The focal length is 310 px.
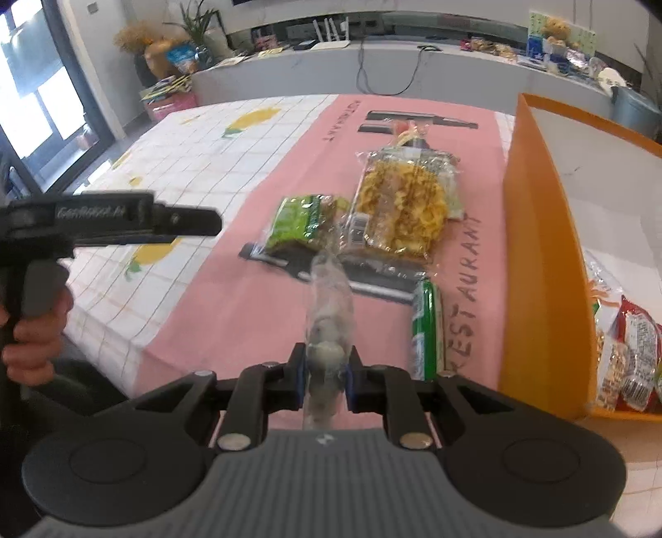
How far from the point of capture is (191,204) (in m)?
0.368

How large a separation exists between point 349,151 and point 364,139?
0.116 ft

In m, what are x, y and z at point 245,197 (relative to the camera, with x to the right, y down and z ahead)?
(-0.097, -0.095, 0.350)

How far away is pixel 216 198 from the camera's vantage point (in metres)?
0.362

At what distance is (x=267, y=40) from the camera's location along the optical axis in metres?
1.492

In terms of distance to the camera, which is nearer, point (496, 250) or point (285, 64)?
point (496, 250)

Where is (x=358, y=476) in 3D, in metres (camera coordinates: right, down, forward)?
(0.006, 0.037, 0.049)

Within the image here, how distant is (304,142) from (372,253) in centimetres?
25.5

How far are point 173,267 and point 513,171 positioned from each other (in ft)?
1.160

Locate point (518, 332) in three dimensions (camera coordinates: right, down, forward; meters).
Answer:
(0.121, 0.035, 0.167)

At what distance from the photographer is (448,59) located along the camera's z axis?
1051 millimetres

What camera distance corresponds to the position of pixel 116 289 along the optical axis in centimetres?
30.0

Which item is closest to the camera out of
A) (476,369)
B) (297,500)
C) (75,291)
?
(297,500)

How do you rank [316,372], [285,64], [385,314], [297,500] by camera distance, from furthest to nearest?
[285,64], [385,314], [316,372], [297,500]

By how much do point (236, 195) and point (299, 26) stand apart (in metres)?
1.672

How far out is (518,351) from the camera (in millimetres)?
157

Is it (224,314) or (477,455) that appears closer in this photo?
(477,455)

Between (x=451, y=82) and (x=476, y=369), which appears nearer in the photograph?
(x=476, y=369)

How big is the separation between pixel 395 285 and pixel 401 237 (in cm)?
3.7

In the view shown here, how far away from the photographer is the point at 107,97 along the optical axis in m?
1.742

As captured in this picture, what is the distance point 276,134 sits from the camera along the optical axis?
1.458ft

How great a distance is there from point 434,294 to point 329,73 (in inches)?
60.83

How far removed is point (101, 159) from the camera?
6.383 feet
